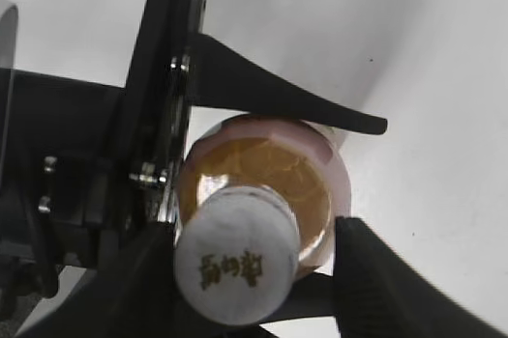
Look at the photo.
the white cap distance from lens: 107 millimetres
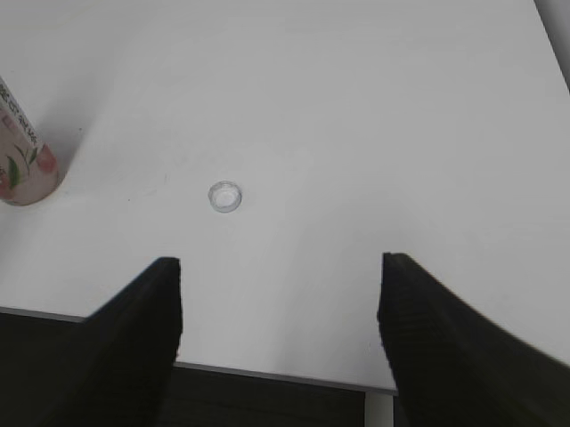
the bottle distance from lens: 398 millimetres
